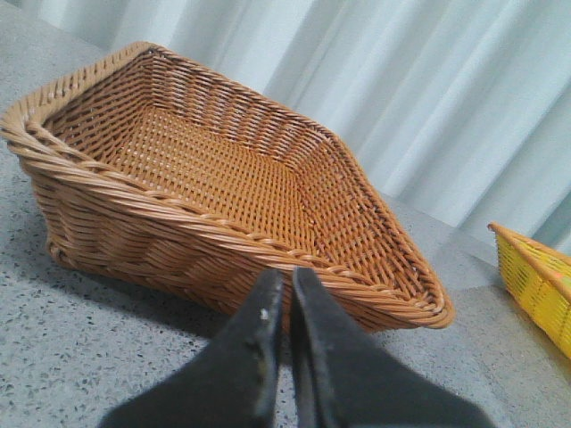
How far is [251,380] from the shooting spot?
0.205 feet

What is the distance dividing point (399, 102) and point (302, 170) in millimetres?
277

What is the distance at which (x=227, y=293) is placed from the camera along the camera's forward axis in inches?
8.80

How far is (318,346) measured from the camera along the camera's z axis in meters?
0.075

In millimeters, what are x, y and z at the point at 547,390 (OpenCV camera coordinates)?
(222, 165, 377)

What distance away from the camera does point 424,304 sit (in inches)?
8.95

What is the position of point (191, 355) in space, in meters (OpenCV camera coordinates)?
(-0.044, 0.075, 0.207)

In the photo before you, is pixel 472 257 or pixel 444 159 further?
pixel 444 159

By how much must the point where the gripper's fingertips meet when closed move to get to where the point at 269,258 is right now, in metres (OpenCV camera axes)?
(-0.007, -0.006, 0.074)

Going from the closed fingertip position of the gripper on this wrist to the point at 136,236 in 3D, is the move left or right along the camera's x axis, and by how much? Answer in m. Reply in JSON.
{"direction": "left", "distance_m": 0.066}

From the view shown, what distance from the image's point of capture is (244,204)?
35.0cm

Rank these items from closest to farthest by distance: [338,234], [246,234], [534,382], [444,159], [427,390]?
[427,390] → [246,234] → [338,234] → [534,382] → [444,159]

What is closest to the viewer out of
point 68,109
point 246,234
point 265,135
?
point 246,234

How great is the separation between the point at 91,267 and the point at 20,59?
27.8 cm

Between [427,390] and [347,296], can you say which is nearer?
[427,390]

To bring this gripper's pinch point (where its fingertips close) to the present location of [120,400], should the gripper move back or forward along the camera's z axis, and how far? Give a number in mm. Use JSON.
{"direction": "forward", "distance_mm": 55}

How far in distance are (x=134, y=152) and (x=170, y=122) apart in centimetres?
10.2

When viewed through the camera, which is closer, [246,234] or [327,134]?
[246,234]

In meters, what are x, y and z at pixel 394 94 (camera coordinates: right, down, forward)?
(0.165, -0.155, 0.670)

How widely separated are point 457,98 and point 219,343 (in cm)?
68.0

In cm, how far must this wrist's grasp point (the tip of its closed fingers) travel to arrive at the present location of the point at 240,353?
4.6

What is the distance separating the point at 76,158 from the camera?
0.175 metres

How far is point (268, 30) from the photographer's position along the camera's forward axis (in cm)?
61.1

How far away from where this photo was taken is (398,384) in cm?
6.2

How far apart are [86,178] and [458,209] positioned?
0.691 meters

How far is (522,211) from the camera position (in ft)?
2.497
